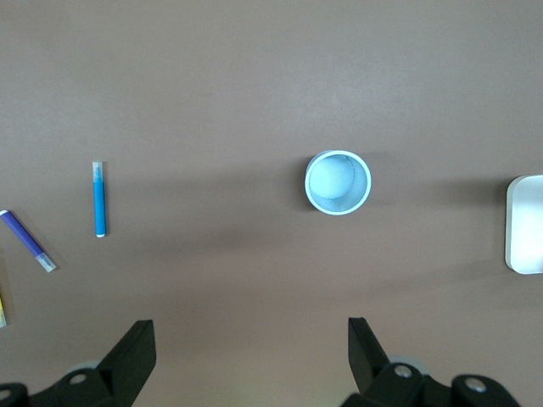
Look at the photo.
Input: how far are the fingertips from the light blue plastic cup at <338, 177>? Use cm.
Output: ~40.7 cm
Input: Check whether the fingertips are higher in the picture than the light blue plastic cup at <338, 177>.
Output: no
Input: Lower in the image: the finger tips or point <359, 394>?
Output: point <359, 394>
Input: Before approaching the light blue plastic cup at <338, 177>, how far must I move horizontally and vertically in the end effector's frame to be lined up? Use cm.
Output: right by 12.0 cm / up by 6.0 cm
